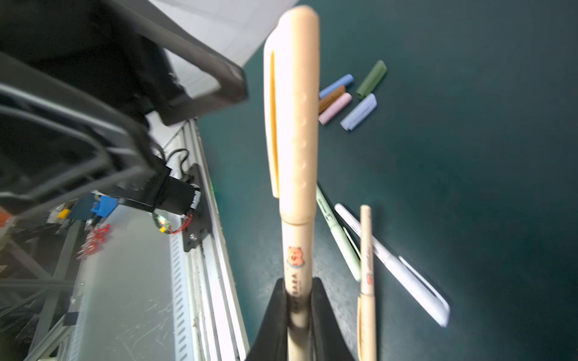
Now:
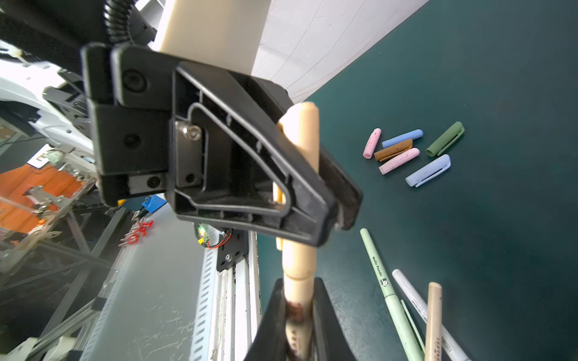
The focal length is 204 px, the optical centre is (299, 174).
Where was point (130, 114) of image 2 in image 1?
moved
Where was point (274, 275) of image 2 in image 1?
[240, 240]
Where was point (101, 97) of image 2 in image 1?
moved
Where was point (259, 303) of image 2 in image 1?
[230, 267]
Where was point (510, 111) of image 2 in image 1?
[422, 42]
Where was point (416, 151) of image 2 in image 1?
[348, 96]
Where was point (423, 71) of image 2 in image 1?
[351, 14]
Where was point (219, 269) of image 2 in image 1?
[187, 249]
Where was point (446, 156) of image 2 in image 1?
[372, 95]
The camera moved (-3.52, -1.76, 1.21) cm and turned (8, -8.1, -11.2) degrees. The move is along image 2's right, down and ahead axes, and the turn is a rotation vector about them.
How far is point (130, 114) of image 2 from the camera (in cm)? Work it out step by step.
Match in image 1: it moved, so can't triangulate
Depth by eye: about 8.4 cm
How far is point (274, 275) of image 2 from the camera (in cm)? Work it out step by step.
Match in image 1: (240, 240)
Lens distortion: small
Corrected for the turn = (240, 240) rotated by (-8, 8.1, 11.2) degrees = (253, 260)
Shift in x = 253 - 274 = -21 px
Pixels from centre = 253 - 299 = -46 px
Depth = (focal length * move right - pixels from centre * move ahead) / shift = (204 * (-3.52) - (-46) * 1.21) / (-21) = (-718.08 - (-55.66)) / (-21) = -662.42 / (-21) = 31.5 cm
